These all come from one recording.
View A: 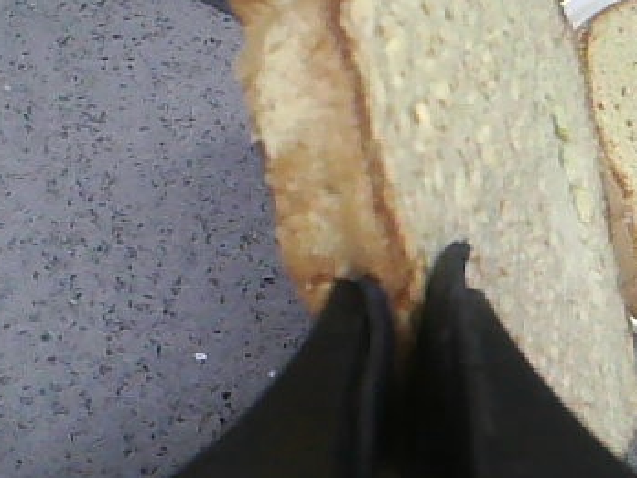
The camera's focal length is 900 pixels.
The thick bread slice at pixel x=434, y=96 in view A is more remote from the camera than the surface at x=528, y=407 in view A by 48 millimetres.
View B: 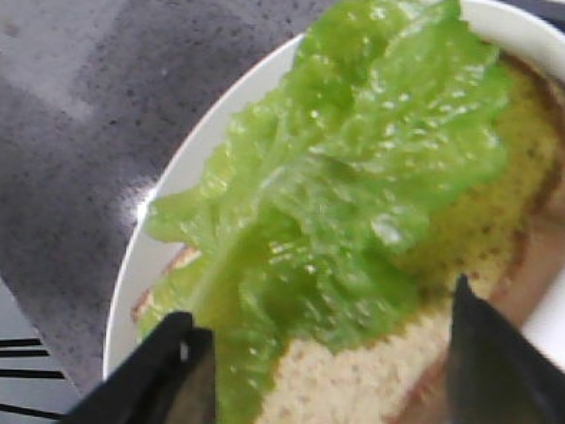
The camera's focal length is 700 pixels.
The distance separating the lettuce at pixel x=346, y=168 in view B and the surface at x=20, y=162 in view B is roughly 280 millimetres.
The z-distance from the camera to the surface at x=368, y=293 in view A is 117 millimetres.
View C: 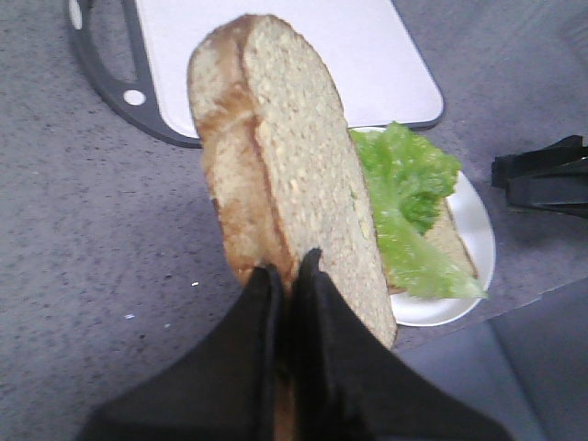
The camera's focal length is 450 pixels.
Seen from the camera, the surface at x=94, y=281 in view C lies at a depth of 295 millimetres.
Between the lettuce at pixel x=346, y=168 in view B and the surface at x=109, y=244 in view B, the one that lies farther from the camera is the surface at x=109, y=244 in view B.
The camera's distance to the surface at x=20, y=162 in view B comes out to 411 millimetres.
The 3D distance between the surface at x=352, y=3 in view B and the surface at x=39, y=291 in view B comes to 214 millimetres.
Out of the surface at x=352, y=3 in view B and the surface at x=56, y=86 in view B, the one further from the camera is the surface at x=56, y=86 in view B.
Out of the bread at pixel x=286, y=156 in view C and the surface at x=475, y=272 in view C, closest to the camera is the bread at pixel x=286, y=156 in view C.
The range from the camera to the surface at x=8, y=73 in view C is 350 millimetres.
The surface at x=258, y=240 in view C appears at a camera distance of 121 millimetres.
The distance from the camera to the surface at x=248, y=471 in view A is 77 millimetres.
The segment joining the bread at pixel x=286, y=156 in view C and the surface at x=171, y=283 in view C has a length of 209 millimetres.
